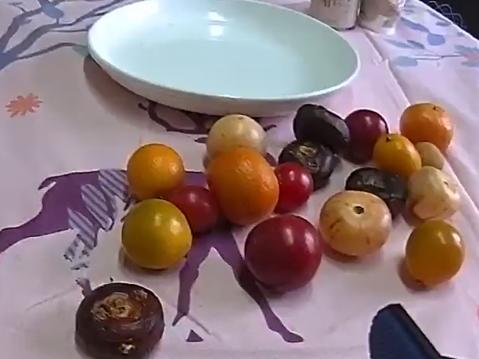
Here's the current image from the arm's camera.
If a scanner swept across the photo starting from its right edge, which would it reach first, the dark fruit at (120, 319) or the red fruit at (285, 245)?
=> the red fruit
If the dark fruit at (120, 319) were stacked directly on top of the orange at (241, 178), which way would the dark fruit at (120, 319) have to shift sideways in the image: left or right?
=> right
